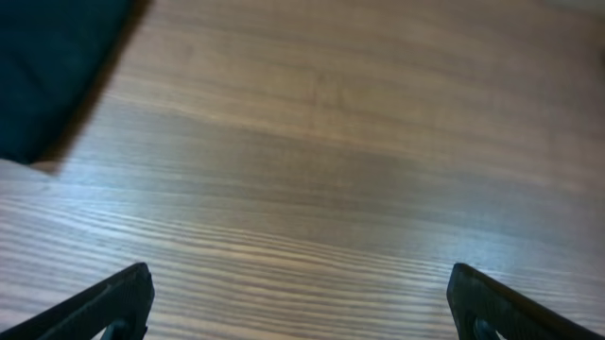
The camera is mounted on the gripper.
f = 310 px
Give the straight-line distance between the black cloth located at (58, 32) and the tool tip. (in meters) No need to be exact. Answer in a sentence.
The gap is 0.38 meters.

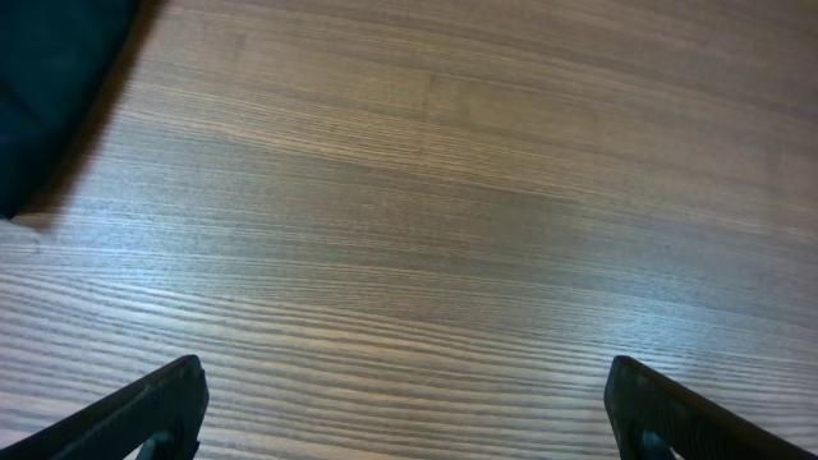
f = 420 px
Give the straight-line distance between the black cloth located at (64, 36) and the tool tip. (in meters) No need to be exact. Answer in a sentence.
The gap is 0.35 meters.

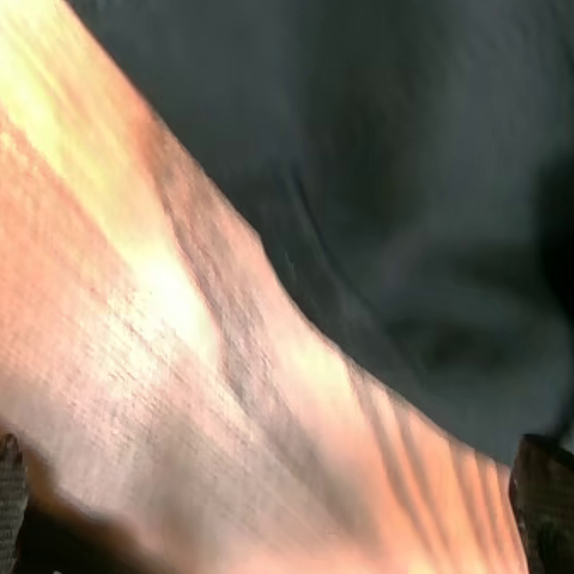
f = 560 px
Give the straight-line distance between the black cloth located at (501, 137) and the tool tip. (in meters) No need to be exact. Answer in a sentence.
The gap is 0.08 meters.

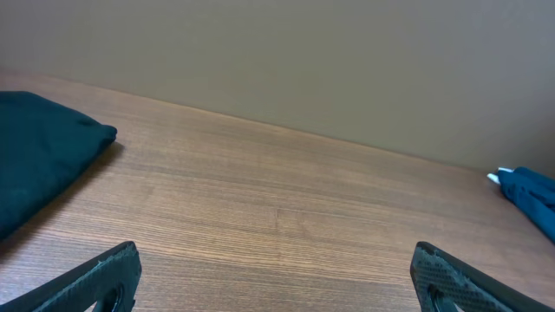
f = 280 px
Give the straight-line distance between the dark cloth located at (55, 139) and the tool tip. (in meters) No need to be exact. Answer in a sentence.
The gap is 0.36 meters.

